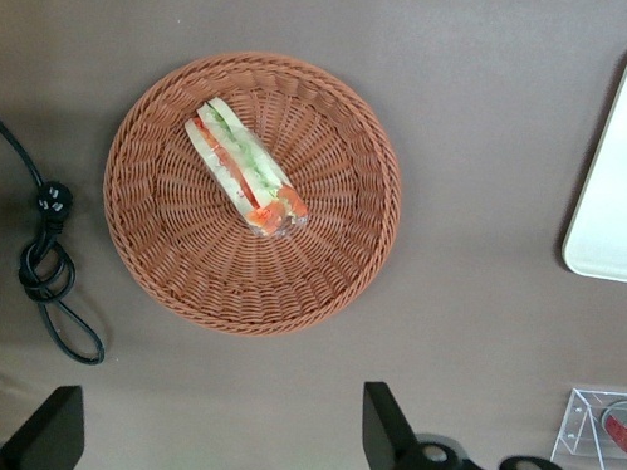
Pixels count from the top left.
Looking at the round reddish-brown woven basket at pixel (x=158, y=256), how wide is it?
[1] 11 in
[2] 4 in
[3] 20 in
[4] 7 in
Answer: 1
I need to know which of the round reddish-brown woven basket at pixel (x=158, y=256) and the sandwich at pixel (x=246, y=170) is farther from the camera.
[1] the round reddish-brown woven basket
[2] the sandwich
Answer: 1
